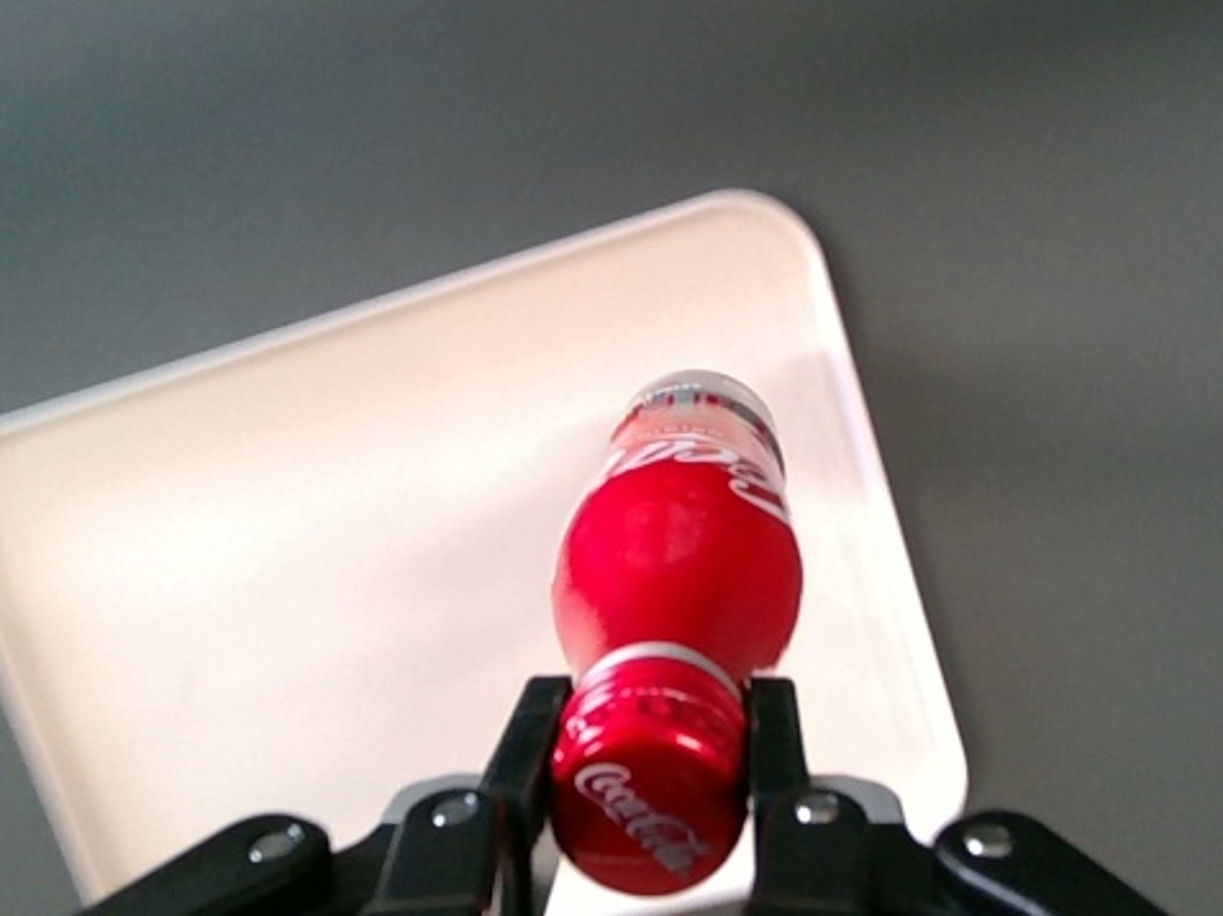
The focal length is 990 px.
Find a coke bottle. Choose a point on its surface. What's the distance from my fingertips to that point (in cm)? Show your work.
Where the fingertips would meet: pixel (647, 733), depth ≈ 15.5 cm
Coke bottle: pixel (675, 563), depth ≈ 16.5 cm
Forward = object depth − fingertip depth = 16.5 − 15.5 = 1.0 cm
Right of the fingertips ≈ 0.4 cm
Down from the fingertips ≈ -2.5 cm
Distance = √(forward² + right² + down²) = √(1.0² + 0.4² + (-2.5)²) = 2.7 cm
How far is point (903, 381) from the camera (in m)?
0.359
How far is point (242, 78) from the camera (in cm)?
36.9
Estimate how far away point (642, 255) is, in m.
0.362
